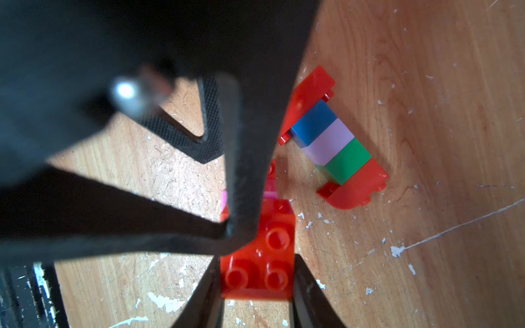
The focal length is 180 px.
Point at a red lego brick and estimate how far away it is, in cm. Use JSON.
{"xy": [347, 196], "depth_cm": 14.3}
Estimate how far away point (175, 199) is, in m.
0.188
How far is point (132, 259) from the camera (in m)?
0.193
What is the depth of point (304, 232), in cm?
17.9
